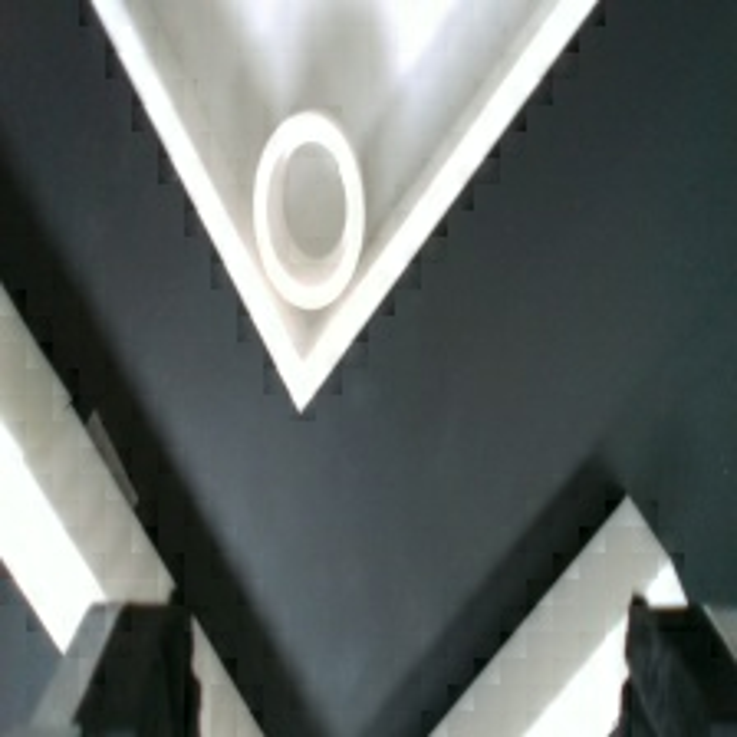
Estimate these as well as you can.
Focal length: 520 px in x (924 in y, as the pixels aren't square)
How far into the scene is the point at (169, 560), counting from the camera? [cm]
19.9 cm
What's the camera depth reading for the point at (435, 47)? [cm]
17.2 cm
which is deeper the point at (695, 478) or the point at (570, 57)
The point at (695, 478)
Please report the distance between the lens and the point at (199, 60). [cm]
16.9 cm
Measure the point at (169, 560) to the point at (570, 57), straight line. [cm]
17.7 cm
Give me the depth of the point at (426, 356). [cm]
19.0 cm
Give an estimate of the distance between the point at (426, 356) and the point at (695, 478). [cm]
11.1 cm
